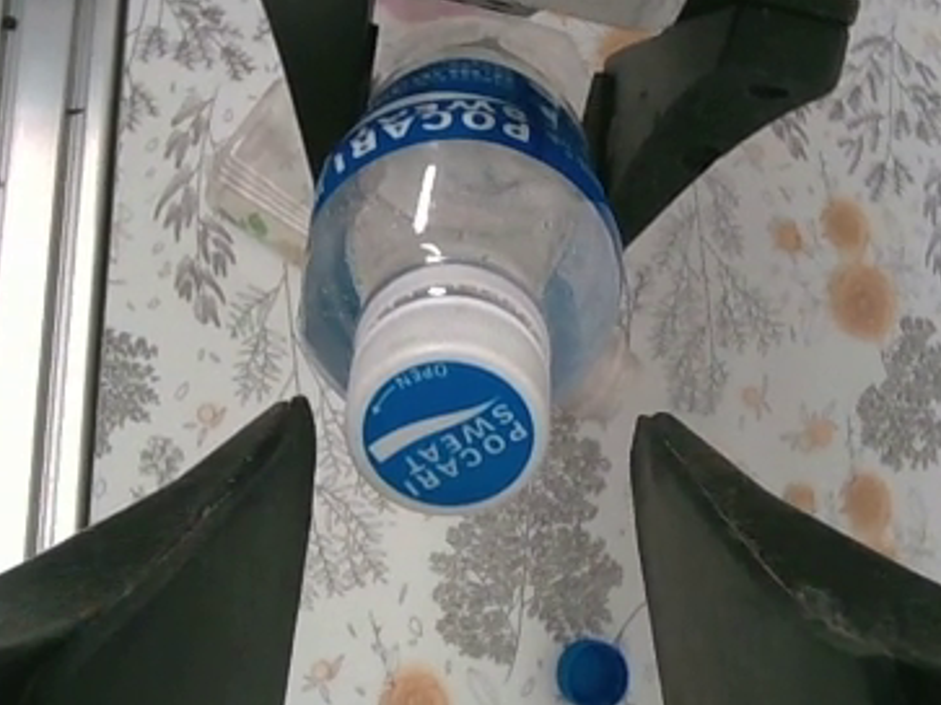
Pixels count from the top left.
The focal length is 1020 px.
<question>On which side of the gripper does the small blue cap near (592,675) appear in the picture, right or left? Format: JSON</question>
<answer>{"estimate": "right"}</answer>
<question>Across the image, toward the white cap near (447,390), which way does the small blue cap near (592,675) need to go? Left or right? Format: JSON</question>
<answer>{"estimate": "left"}</answer>
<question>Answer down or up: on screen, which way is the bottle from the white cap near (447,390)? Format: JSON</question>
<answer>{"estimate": "up"}</answer>
